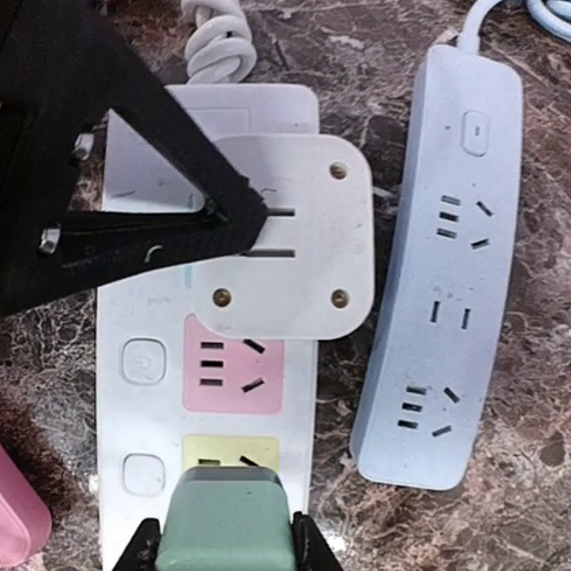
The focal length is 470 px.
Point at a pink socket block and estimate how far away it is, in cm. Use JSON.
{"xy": [231, 374], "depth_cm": 15.7}
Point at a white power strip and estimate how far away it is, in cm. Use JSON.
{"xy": [432, 361], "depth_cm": 15.4}
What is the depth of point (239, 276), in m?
0.141
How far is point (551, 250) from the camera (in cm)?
17.7
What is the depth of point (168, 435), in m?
0.159
